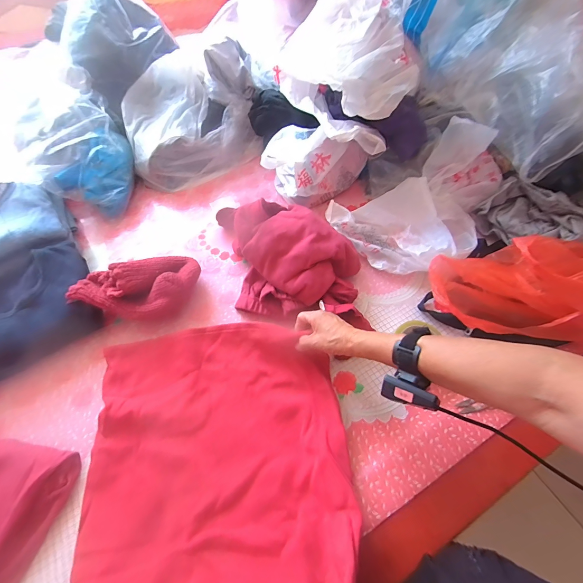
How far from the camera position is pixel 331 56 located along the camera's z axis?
64.7 centimetres

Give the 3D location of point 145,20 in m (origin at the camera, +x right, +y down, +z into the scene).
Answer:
(-0.424, -0.785, 0.837)

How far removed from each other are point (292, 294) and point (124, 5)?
3.104ft

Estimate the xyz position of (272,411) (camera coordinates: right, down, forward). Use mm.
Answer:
(-34, 215, 540)

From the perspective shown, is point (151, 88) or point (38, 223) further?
point (151, 88)

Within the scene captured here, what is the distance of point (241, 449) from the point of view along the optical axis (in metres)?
0.510

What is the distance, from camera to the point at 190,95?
81.1 centimetres

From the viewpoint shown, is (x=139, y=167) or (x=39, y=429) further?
(x=139, y=167)

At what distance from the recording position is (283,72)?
739 millimetres

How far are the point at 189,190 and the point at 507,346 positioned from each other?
813mm

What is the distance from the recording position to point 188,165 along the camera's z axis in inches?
32.66

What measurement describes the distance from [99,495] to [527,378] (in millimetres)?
600

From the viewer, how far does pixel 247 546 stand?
435 mm

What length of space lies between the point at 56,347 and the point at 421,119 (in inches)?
37.53

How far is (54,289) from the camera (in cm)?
58.1

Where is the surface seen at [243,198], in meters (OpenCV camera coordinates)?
(-0.135, -0.263, 0.831)

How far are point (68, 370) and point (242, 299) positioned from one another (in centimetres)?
36.2

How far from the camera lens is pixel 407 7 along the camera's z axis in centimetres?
64.1

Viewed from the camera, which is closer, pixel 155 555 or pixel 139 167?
pixel 155 555

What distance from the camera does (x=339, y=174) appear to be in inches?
31.31

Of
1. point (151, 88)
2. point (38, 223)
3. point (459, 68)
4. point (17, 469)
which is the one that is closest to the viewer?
point (17, 469)

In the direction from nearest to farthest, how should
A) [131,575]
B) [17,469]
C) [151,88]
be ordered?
[131,575] → [17,469] → [151,88]

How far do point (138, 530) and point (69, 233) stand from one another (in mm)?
610
